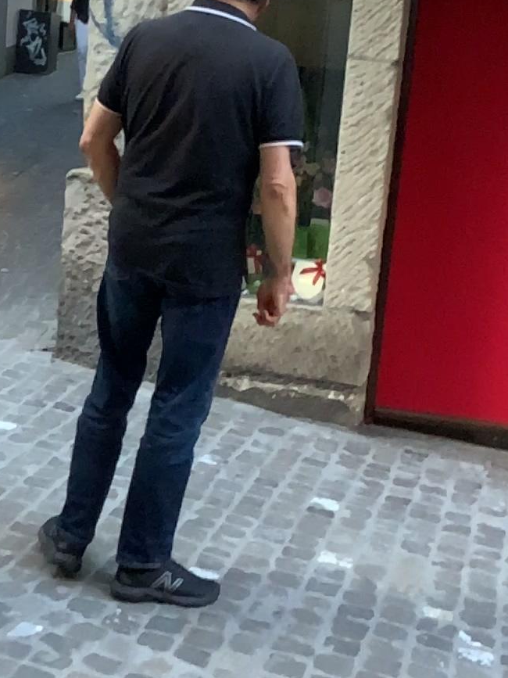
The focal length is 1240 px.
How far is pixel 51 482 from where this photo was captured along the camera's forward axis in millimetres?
3989

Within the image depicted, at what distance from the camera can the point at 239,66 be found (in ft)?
9.51

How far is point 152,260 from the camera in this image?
121 inches

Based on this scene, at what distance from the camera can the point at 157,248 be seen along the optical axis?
306 cm

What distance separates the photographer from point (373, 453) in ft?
15.8

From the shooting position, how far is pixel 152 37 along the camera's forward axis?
296 centimetres

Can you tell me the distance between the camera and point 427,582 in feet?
12.0

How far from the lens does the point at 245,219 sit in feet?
9.92
